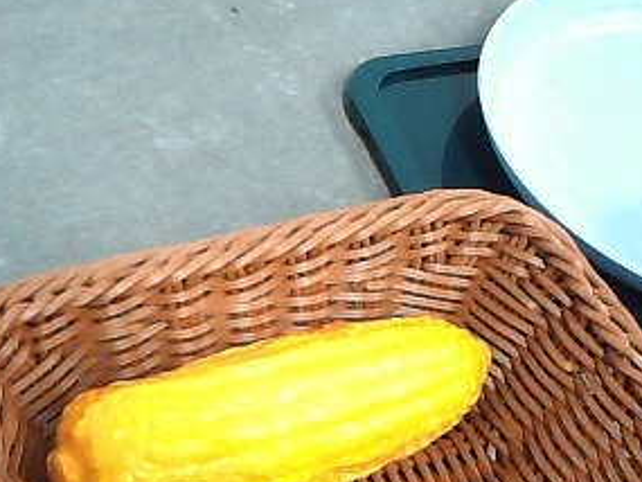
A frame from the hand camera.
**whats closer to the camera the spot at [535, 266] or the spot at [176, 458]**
The spot at [176, 458] sits closer.

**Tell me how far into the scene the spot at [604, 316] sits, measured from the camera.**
Its depth is about 12.1 in.

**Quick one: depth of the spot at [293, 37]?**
The depth is 18.7 in.

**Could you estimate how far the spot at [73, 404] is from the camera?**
Looks like 10.7 in.

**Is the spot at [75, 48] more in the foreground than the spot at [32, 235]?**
no

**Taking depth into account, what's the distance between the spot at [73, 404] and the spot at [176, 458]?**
Estimated: 1.3 in.

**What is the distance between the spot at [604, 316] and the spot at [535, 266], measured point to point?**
Best guess: 1.2 in.

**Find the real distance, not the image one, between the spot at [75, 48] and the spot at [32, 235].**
Somewhere around 4.2 in.

